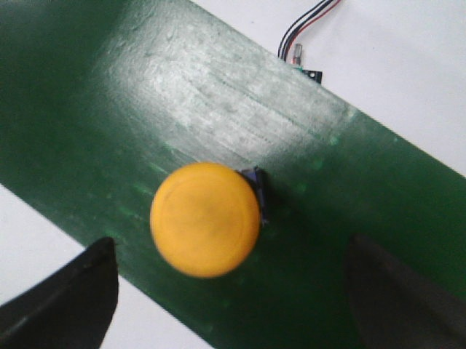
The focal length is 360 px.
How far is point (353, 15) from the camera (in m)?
0.256
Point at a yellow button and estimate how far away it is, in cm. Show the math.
Pixel: (204, 211)
Edge pixels: (204, 163), (204, 277)
Apparent size = 277 - 163 = 114 px
Actual size ≈ 3.8 cm
Distance from the camera = focal length * actual size / apparent size = 360 * 3.8 / 114 = 12.0 cm
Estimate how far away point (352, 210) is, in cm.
18.6
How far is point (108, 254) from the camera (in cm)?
10.6
